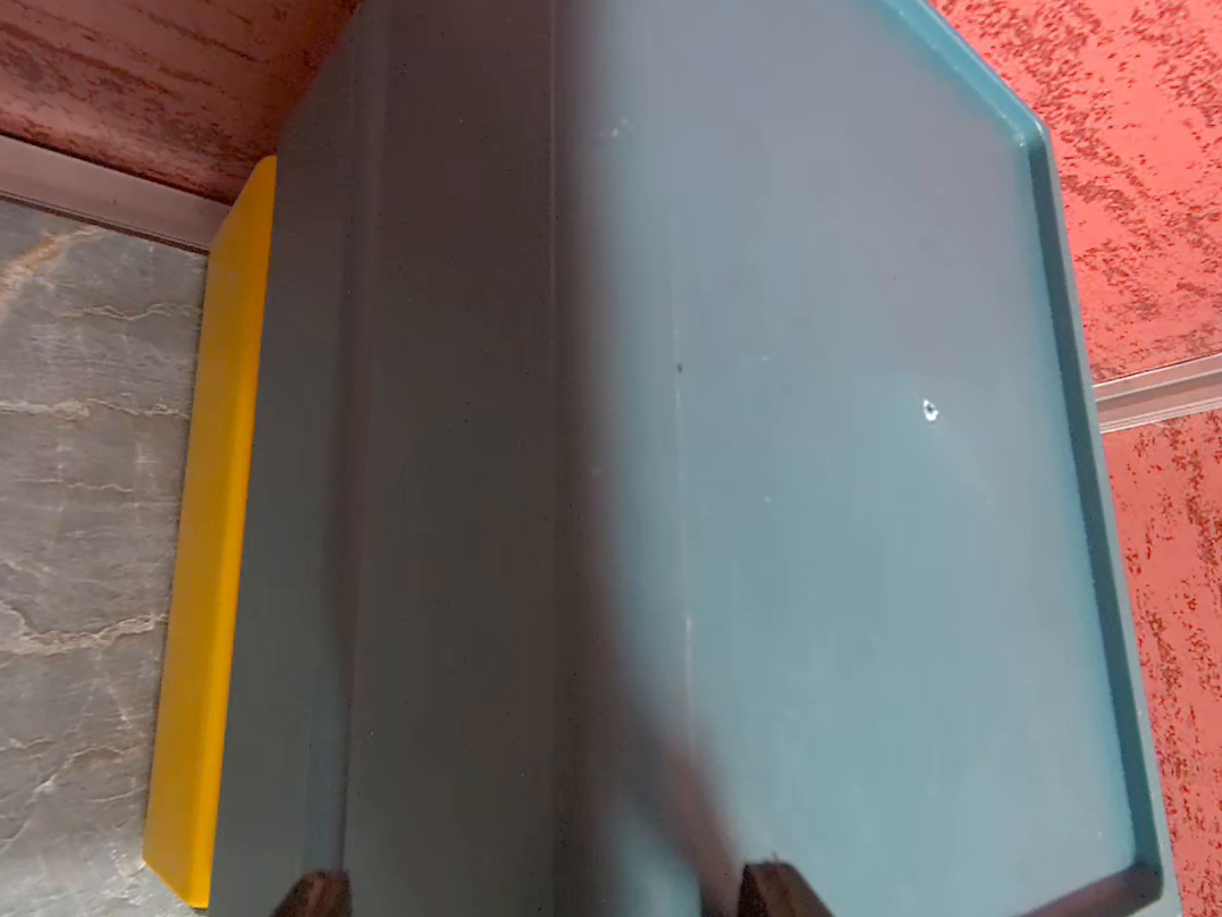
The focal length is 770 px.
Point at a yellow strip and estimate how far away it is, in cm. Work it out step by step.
Position in the image: (226, 384)
Opposite edges: (174, 891), (240, 193)
Size in pixels = sqrt((240 - 174)^2 + (891 - 193)^2) = 701 px
Real size ≈ 19.9 cm
Distance from the camera = focal length * real size / size in pixels = 770 * 19.9 / 701 = 21.9 cm
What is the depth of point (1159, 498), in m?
0.612
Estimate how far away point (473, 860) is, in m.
0.099
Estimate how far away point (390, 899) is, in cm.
11.3
